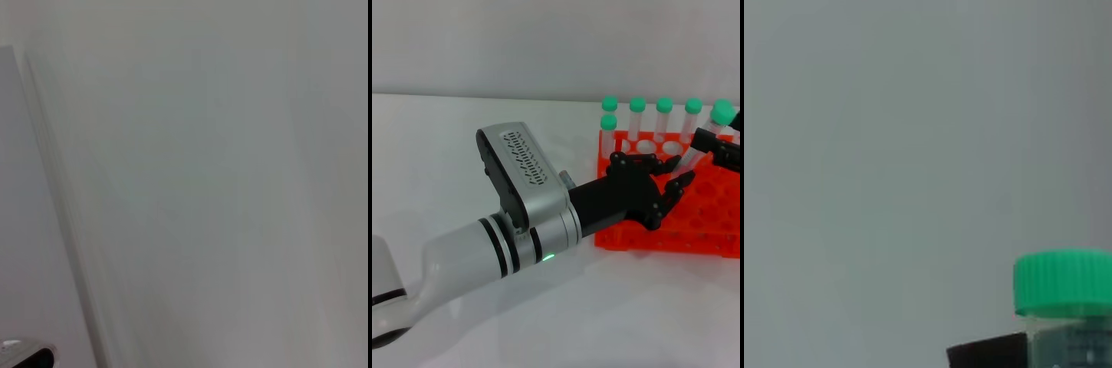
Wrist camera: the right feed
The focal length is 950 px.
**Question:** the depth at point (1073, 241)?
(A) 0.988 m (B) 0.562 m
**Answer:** A

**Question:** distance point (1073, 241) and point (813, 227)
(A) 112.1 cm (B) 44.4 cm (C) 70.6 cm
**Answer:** B

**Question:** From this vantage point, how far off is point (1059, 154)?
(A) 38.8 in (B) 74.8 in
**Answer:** A

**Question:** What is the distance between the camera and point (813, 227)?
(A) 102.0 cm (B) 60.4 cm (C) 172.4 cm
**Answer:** B

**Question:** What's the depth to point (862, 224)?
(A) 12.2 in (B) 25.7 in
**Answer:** B

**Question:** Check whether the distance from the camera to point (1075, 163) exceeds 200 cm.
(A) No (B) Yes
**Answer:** A

